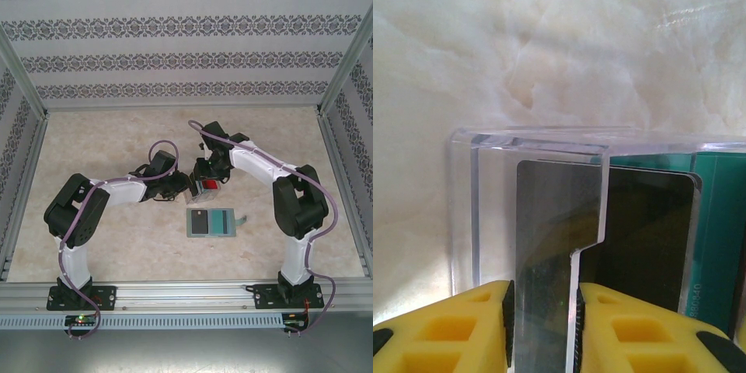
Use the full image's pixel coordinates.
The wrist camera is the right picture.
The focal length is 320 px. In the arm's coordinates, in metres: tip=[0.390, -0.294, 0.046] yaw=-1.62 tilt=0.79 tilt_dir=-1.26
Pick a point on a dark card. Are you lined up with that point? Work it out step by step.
Dark card: pixel (644, 236)
Going straight down, the gripper lands at: (544, 297)
Error right in the image ≈ 0.022 m
Error up in the image ≈ 0.019 m
Image right, in the arm's axes = (cos(yaw), sin(yaw)) = (cos(-1.62), sin(-1.62)) = (-0.049, -0.999)
Image up, in the arm's axes = (-sin(yaw), cos(yaw)) = (0.999, -0.049)
Move = error right × image right + error up × image up = 0.022 × (-0.049, -0.999) + 0.019 × (0.999, -0.049) = (0.018, -0.023) m
New position = tip + move = (0.390, -0.294) + (0.018, -0.023) = (0.408, -0.317) m
Distance to move = √(0.018² + (-0.023)²) = 0.029 m
Lined up (within 0.02 m)? 0.029 ≥ 0.02, so no
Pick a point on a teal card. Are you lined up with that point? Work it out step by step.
Teal card: pixel (722, 227)
Going straight down, the gripper lands at: (544, 297)
Error right in the image ≈ 0.057 m
Error up in the image ≈ 0.015 m
Image right, in the arm's axes = (cos(yaw), sin(yaw)) = (cos(-1.62), sin(-1.62)) = (-0.049, -0.999)
Image up, in the arm's axes = (-sin(yaw), cos(yaw)) = (0.999, -0.049)
Move = error right × image right + error up × image up = 0.057 × (-0.049, -0.999) + 0.015 × (0.999, -0.049) = (0.012, -0.058) m
New position = tip + move = (0.390, -0.294) + (0.012, -0.058) = (0.402, -0.352) m
Distance to move = √(0.012² + (-0.058)²) = 0.059 m
Lined up (within 0.02 m)? 0.059 ≥ 0.02, so no
